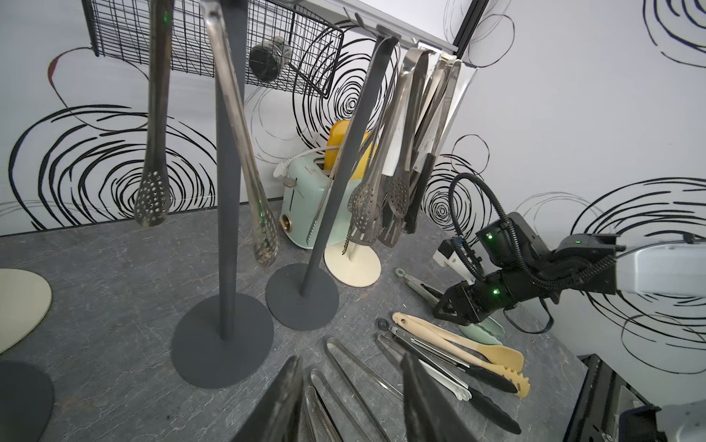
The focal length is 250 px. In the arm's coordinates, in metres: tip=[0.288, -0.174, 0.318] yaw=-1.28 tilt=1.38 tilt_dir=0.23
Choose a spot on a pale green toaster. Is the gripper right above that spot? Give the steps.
Pale green toaster: pixel (306, 190)
Spot straight below the gripper: below the image
Error right in the image: about -0.032 m
Error up in the image: about 0.363 m
Image right, in the arm's axes = (cos(yaw), sin(yaw)) = (cos(-1.28), sin(-1.28)) = (0.287, -0.958)
Image up, in the arm's axes = (-sin(yaw), cos(yaw)) = (0.958, 0.287)
Move = error right * image right + error up * image up = -0.032 * (0.287, -0.958) + 0.363 * (0.958, 0.287) = (0.339, 0.135) m
Goal = tip + move = (0.288, -0.174) + (0.339, 0.135) = (0.627, -0.039) m
Length of the move = sqrt(0.339^2 + 0.135^2) = 0.365 m
Lined up (within 0.02 m)? 0.365 >= 0.02, so no
